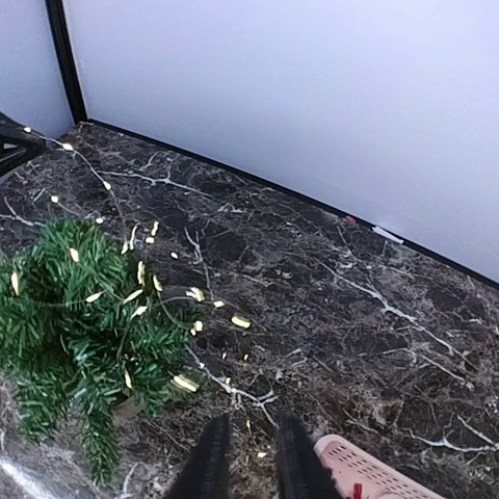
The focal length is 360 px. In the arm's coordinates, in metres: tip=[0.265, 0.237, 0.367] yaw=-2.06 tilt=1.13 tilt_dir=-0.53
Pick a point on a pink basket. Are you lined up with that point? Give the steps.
Pink basket: at (373, 480)
Spot straight below the gripper: (231, 479)
Offset right in the picture: about 0.022 m
Offset up in the picture: about -0.018 m
Picture right, in the arm's axes = (cos(yaw), sin(yaw)) = (cos(-2.06), sin(-2.06)) = (-0.470, -0.883)
Picture up, in the arm's axes = (-sin(yaw), cos(yaw)) = (0.883, -0.470)
Move = offset right * picture right + offset up * picture up = 0.022 * (-0.470, -0.883) + (-0.018) * (0.883, -0.470) = (-0.026, -0.011) m
Target = tip + move = (0.265, 0.237) + (-0.026, -0.011) = (0.239, 0.226) m
Distance to move = sqrt((-0.026)^2 + (-0.011)^2) = 0.028 m
Lined up (within 0.02 m)? 0.028 >= 0.02, so no
